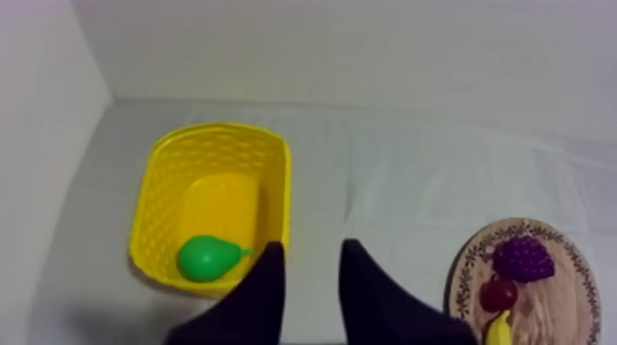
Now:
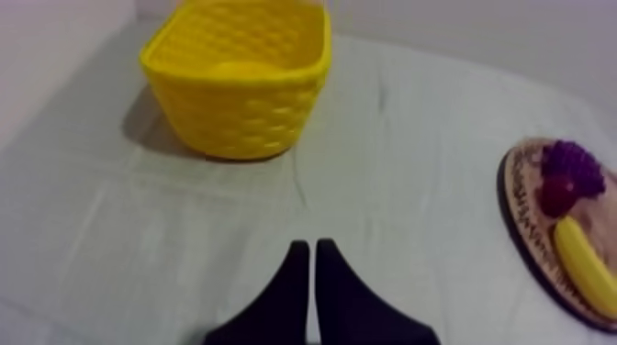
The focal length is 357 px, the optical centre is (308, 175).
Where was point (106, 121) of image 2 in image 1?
[113, 255]
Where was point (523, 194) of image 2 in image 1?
[467, 296]
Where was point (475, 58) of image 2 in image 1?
[449, 114]
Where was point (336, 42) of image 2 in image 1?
[307, 120]
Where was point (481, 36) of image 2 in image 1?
[456, 96]
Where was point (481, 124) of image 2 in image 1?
[443, 212]
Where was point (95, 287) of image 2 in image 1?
out of view
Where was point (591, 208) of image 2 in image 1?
[537, 290]
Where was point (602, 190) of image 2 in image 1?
[551, 274]
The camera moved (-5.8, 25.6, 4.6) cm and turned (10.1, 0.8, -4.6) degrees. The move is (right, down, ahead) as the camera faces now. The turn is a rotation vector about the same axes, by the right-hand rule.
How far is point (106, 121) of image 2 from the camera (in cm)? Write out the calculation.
Same point in image 1: (113, 255)
Lens distortion: too large to triangulate
Depth ≈ 41.1 cm
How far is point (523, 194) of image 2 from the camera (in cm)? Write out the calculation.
Same point in image 1: (467, 296)
Lens distortion: too large to triangulate
Depth ≈ 38.8 cm
